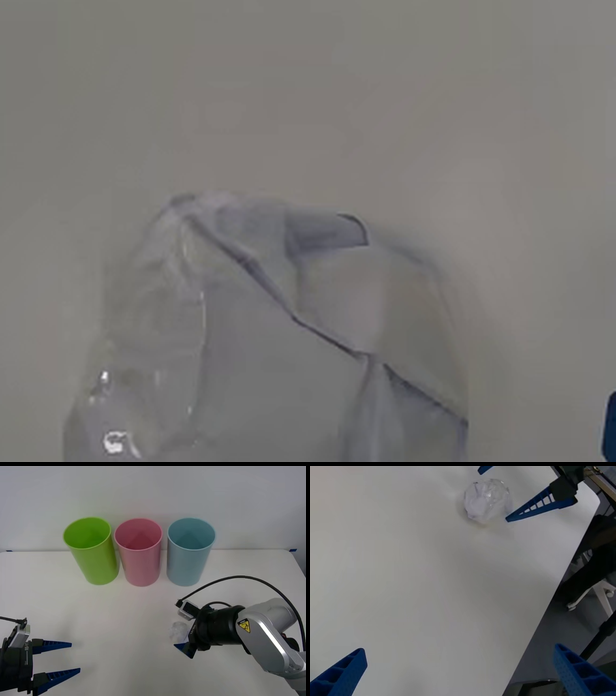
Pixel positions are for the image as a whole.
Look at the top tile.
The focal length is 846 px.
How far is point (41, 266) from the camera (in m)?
0.19
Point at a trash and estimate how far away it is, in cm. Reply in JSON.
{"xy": [268, 441], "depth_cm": 11.9}
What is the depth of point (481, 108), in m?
0.19
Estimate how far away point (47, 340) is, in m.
0.19
